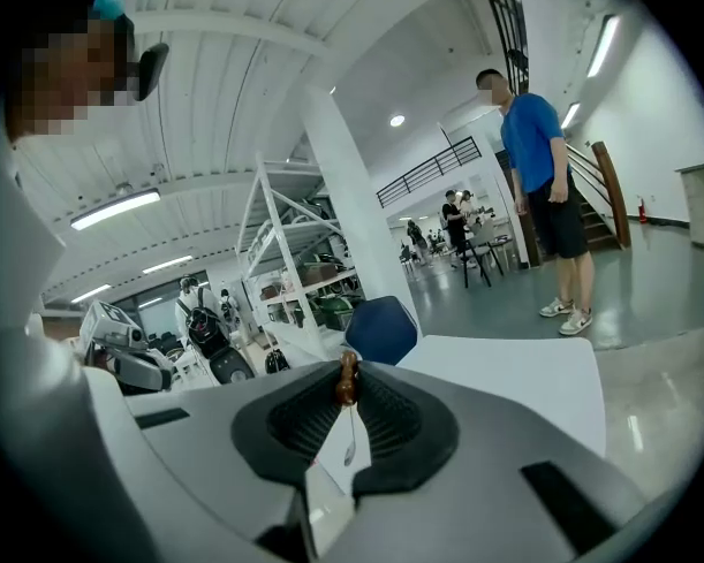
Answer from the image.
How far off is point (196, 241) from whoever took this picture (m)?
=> 3.37 meters.
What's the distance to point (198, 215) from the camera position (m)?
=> 2.58 meters.
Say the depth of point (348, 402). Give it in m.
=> 0.09 meters.
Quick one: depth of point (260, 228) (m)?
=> 1.50 meters.
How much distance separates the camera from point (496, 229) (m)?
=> 2.24 meters.
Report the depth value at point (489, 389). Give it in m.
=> 0.36 meters.
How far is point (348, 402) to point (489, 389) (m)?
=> 0.51 meters.
